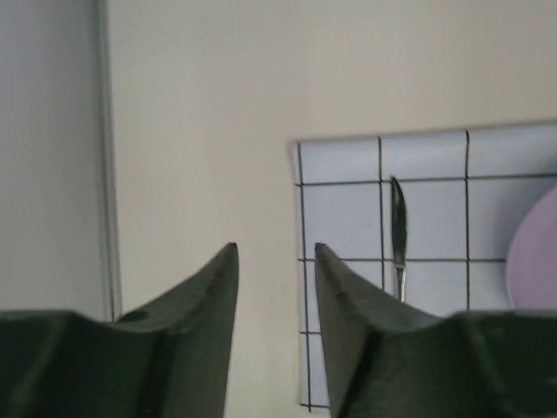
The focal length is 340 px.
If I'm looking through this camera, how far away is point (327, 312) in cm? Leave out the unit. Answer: 10.6
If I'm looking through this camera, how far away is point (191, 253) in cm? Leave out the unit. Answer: 40.6
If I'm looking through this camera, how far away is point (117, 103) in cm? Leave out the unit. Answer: 41.7
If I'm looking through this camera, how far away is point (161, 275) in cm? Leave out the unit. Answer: 41.7
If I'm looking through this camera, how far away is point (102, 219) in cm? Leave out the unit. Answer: 47.7
